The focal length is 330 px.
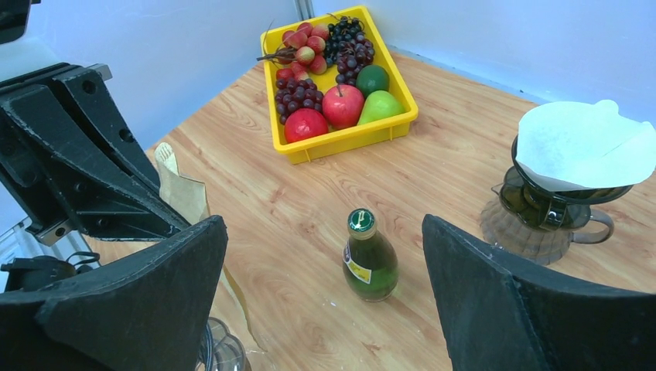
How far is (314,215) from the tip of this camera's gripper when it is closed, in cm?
39.2

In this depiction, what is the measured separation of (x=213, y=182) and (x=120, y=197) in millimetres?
425

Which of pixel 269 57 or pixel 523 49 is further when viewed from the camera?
pixel 269 57

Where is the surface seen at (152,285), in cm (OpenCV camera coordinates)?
(-4.6, 2.7, 8.7)

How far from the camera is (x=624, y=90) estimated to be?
1.647 feet

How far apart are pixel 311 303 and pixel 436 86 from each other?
1.543ft

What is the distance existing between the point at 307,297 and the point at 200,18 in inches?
24.13

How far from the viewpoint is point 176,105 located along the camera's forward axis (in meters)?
0.760

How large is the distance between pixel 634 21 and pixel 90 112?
0.629 m

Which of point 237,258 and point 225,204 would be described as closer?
point 237,258

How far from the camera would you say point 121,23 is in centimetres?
60.4

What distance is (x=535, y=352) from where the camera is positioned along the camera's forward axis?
6.9 cm

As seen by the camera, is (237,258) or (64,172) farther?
(237,258)

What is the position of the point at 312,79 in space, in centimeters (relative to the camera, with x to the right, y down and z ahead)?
(-2.7, -22.8, 72.5)

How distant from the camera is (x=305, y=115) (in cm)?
56.6

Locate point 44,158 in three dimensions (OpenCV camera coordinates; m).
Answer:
(-0.155, -0.014, 0.182)

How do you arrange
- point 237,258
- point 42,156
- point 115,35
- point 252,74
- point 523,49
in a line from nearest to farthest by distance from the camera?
point 42,156 → point 237,258 → point 523,49 → point 115,35 → point 252,74

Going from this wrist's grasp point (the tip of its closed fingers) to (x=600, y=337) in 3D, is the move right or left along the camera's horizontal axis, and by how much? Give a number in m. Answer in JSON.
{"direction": "right", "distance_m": 0.051}

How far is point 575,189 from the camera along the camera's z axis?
0.996 ft

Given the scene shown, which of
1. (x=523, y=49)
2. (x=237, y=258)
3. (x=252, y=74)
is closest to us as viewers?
(x=237, y=258)

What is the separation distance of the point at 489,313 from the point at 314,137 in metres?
0.480

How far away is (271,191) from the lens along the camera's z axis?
22.91 inches

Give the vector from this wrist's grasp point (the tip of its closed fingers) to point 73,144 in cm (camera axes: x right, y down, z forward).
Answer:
(-13.1, -3.9, 3.0)

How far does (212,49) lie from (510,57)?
619 mm

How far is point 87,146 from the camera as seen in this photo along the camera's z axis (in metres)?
0.185

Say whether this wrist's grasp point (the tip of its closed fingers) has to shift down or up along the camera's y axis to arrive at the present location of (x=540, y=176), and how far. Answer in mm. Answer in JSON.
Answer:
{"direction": "up", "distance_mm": 24}

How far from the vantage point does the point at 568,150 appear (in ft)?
1.054
